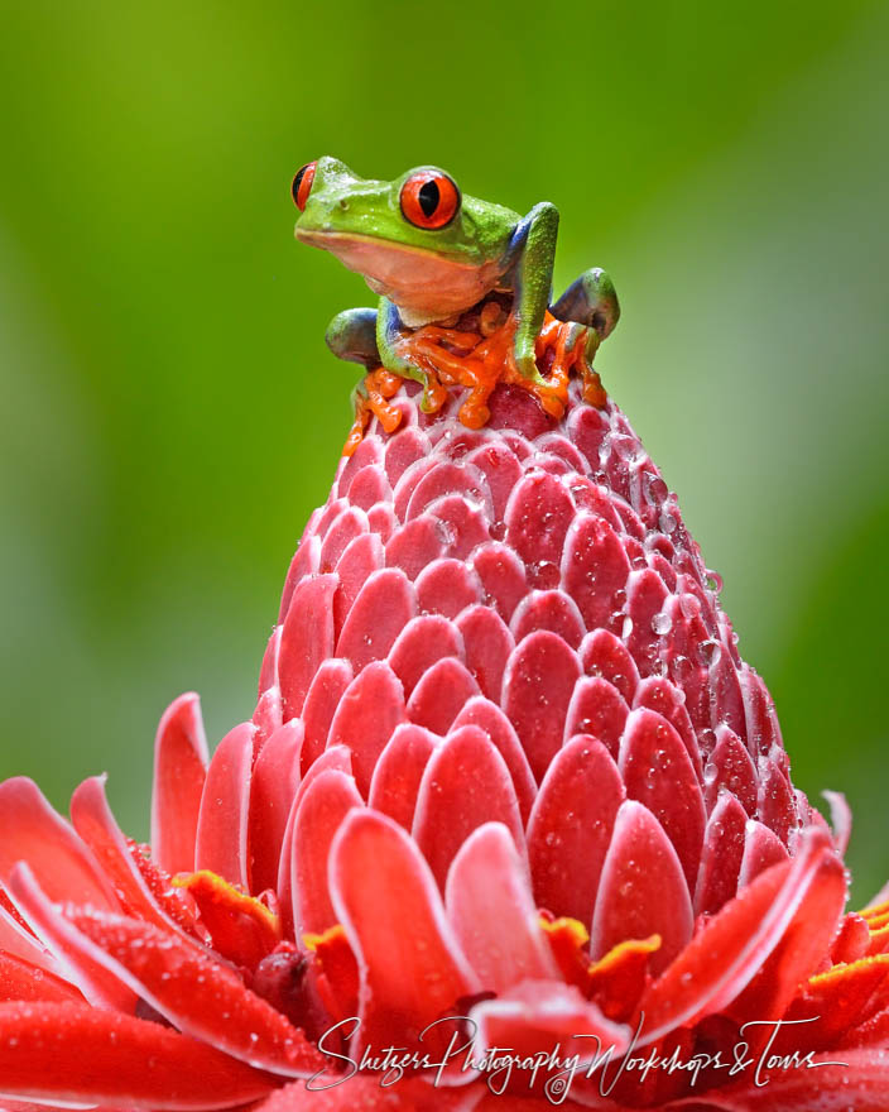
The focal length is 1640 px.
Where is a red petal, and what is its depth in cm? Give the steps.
Position in the image: (196, 991)
Opposite edges: (70, 907), (315, 1069)
Apparent size = √((315 - 70)² + (1069 - 907)²) = 294 px
Physical size ≈ 3.3 cm
Depth = focal length × physical size / apparent size = 1640 × 3.3 / 294 = 18.4 cm
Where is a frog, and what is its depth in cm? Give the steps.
Position in the image: (440, 264)
Opposite edges: (298, 219), (616, 320)
Apparent size = √((616 - 298)² + (320 - 219)²) = 334 px
Physical size ≈ 4.5 cm
Depth = focal length × physical size / apparent size = 1640 × 4.5 / 334 = 22.1 cm
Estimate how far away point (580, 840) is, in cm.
19.8
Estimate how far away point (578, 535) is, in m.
0.215
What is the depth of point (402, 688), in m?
0.208
